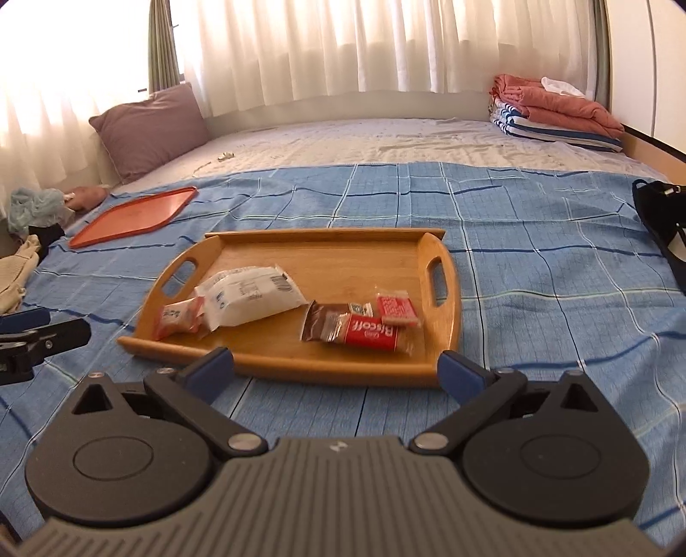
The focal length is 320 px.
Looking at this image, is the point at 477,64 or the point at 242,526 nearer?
the point at 242,526

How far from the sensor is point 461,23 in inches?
42.43

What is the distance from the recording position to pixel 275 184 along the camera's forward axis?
70.3cm

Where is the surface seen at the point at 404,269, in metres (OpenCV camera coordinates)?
(0.082, -0.006, 0.401)

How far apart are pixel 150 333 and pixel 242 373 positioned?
0.140 m

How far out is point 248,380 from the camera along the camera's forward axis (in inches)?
11.29

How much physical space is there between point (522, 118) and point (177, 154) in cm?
157.5

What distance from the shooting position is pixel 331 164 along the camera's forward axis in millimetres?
841

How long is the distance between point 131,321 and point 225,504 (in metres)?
0.414

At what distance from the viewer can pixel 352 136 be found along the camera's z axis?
1138 mm

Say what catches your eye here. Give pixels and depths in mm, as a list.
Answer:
- wooden tray (326, 253): 448 mm
- small red-checked packet (397, 309): 314 mm
- red Biscoff packet (373, 334): 289 mm
- blue checked blanket (536, 266): 371 mm
- brown wrapper (328, 326): 302 mm

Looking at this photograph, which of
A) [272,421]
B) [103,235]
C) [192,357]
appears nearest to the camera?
[272,421]

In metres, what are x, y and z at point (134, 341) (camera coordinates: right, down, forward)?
(-0.231, 0.076, 0.301)

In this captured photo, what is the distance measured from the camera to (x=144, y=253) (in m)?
0.529

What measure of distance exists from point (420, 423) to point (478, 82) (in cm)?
158.1

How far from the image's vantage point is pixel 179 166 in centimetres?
118.5

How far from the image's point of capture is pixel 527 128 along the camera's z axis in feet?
3.229

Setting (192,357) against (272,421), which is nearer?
(272,421)
